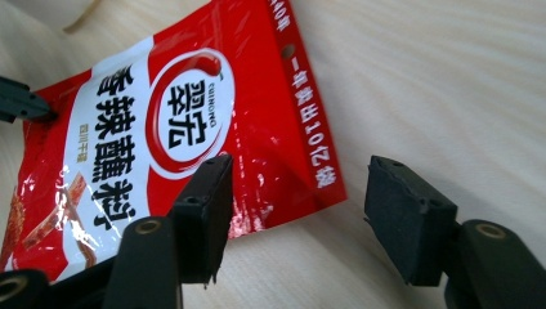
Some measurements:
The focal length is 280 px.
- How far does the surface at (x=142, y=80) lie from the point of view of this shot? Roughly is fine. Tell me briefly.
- Somewhere near 184 mm.
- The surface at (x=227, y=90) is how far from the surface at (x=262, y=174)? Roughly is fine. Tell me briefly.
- ~55 mm
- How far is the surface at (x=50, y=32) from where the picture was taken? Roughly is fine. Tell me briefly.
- The depth is 266 mm.
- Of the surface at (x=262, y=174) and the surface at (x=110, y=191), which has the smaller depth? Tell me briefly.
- The surface at (x=262, y=174) is the nearer one.
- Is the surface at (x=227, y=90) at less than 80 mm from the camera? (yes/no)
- No
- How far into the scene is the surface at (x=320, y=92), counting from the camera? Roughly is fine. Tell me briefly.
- Somewhere near 147 mm.
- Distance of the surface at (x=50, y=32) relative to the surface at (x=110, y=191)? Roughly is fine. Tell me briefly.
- I'd say 210 mm.
